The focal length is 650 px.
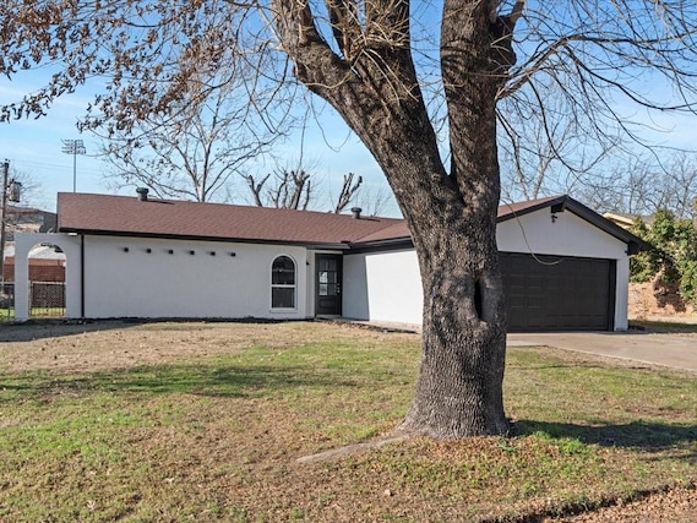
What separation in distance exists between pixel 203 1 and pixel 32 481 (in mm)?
4844

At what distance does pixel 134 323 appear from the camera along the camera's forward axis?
17.8 meters

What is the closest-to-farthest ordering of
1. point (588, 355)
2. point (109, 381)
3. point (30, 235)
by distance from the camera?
point (109, 381)
point (588, 355)
point (30, 235)

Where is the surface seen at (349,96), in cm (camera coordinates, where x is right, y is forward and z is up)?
(1, 563, 143)

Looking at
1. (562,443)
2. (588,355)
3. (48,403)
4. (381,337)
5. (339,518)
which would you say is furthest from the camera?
(381,337)

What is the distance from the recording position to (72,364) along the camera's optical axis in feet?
32.7

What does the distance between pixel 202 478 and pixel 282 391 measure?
3.28 m

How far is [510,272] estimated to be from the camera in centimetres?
1773

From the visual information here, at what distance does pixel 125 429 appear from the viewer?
6062 millimetres

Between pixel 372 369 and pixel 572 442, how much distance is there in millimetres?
4533

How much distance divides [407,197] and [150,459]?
301cm

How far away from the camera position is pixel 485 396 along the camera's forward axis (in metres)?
5.63

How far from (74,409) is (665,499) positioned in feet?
18.3

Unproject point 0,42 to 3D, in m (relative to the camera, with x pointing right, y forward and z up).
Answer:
(-3.27, 6.17, 2.06)

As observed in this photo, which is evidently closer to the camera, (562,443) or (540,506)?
(540,506)

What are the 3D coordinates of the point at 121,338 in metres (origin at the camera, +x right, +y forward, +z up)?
(-4.78, 13.80, -1.63)

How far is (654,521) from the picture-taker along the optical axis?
4.37 m

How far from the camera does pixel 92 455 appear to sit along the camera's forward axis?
5.26 metres

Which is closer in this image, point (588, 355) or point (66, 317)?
point (588, 355)

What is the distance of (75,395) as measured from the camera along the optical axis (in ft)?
24.8

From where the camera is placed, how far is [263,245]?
20996mm

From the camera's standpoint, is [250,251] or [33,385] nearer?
[33,385]

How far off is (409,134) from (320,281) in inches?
666
